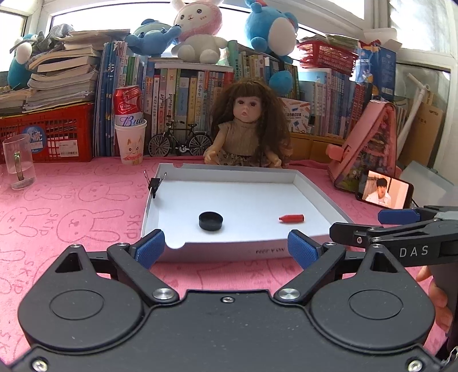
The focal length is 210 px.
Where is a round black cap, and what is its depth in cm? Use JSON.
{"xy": [210, 221], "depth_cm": 29.5}
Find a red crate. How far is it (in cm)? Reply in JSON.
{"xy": [318, 53], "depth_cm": 56.5}
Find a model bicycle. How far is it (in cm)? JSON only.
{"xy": [163, 144], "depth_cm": 53.4}
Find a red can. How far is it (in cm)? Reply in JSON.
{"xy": [128, 112], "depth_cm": 41.0}
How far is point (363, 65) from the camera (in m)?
0.63
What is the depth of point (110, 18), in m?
0.50
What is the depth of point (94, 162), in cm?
45.9
